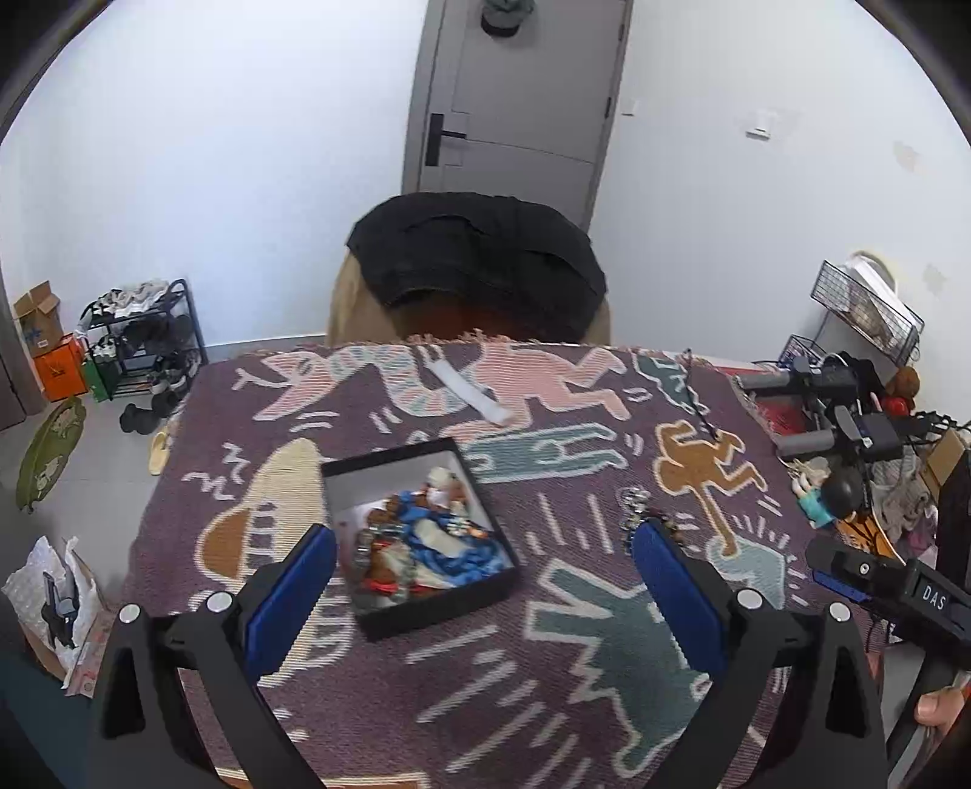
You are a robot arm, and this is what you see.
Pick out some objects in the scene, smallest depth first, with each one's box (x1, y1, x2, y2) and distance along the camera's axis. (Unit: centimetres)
white strip: [405, 624, 498, 665]; 20.8 cm
white strip: [416, 661, 517, 723]; 20.9 cm
black box: [322, 438, 521, 641]; 25.9 cm
white strip: [426, 359, 513, 425]; 39.0 cm
black jacket: [348, 192, 606, 342]; 62.1 cm

